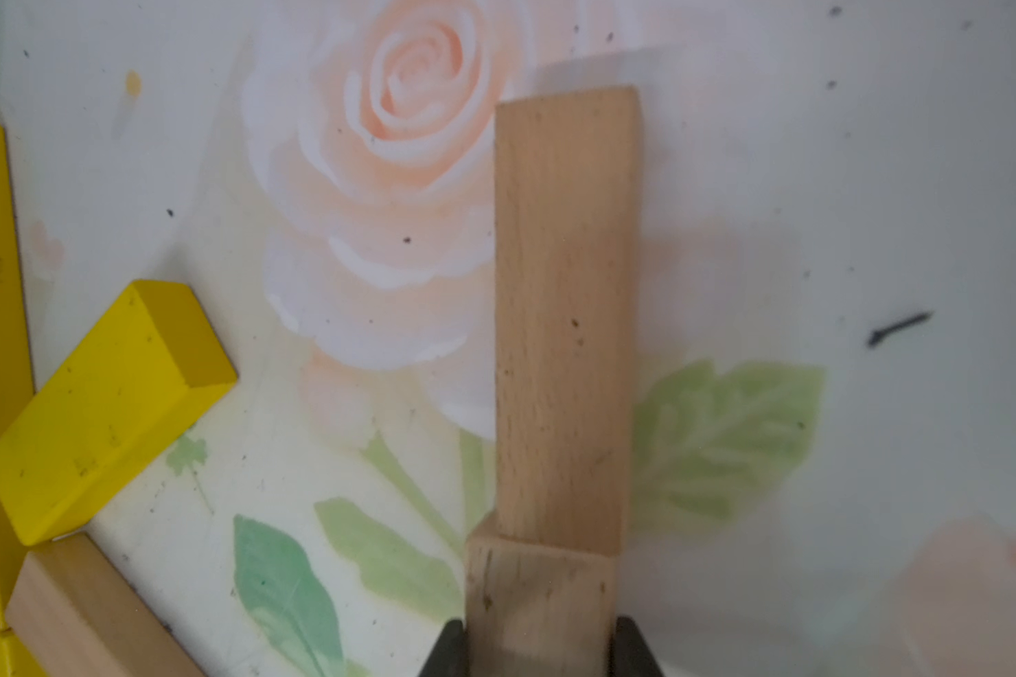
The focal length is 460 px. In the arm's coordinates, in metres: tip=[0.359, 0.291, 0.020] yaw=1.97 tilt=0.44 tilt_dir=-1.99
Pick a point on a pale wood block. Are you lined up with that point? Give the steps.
Pale wood block: at (539, 612)
Where the gripper would land: (540, 635)
Error right in the picture ~ 0.002 m
Error up in the picture ~ 0.011 m
Picture right, in the arm's axes = (cos(yaw), sin(yaw)) = (cos(1.97), sin(1.97)) = (-0.389, 0.921)
Picture up, in the arm's axes = (-sin(yaw), cos(yaw)) = (-0.921, -0.389)
Move = error right * picture right + error up * picture up = 0.002 * (-0.389, 0.921) + 0.011 * (-0.921, -0.389) = (-0.011, -0.002) m
New position = tip + move = (0.359, 0.291) + (-0.011, -0.002) = (0.348, 0.289) m
Distance to move = sqrt((-0.011)**2 + (-0.002)**2) = 0.011 m
Lined up (within 0.02 m)? 0.011 < 0.02, so yes
